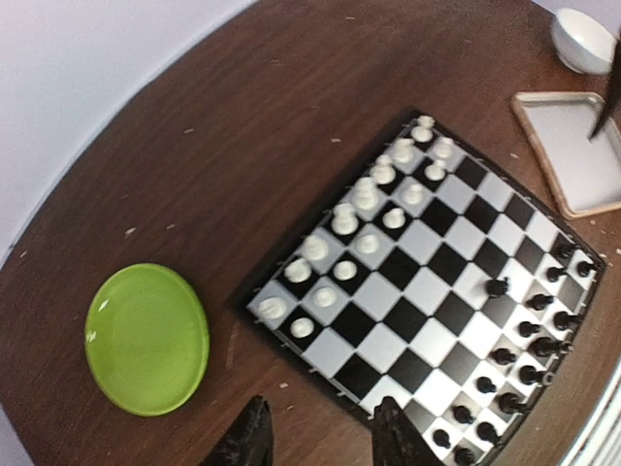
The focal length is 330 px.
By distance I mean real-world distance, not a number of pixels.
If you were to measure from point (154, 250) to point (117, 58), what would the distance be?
0.29 metres

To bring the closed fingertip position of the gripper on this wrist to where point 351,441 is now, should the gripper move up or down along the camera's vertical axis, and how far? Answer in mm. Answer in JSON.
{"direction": "down", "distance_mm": 125}

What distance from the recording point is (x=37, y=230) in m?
0.35

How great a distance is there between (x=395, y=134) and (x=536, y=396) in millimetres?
296

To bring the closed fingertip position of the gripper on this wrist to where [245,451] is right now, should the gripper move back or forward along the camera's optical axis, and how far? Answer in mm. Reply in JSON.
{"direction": "back", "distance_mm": 30}

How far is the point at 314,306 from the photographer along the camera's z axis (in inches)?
10.91

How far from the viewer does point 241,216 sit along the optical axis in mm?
323

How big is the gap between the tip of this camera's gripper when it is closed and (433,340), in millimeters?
196

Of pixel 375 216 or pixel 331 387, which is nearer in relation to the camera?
pixel 331 387

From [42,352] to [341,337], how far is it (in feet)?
1.25

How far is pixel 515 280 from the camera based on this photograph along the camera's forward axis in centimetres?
26.8

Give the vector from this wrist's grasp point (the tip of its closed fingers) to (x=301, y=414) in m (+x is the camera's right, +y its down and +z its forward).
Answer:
(-0.017, 0.101, 0.174)

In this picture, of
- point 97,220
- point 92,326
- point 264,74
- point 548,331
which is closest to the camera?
point 548,331

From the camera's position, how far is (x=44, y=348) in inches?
11.84

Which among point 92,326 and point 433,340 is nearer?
point 433,340

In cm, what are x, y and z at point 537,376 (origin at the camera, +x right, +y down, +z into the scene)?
(18.8, 11.5, 22.3)

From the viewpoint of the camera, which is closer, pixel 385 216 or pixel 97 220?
pixel 385 216

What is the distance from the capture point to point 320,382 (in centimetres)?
26.0

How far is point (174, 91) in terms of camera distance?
385 millimetres

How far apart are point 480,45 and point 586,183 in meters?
0.24

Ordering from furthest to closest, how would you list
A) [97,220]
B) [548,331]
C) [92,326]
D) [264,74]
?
[264,74], [97,220], [92,326], [548,331]

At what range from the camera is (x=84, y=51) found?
0.994 ft

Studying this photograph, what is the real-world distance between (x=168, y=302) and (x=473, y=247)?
29.9cm

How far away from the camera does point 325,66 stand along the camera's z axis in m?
0.37

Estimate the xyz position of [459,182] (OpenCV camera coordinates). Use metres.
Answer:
(0.138, -0.060, 0.298)

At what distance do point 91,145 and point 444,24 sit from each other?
0.54m

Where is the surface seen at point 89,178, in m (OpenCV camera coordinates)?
(-0.308, -0.087, 0.360)
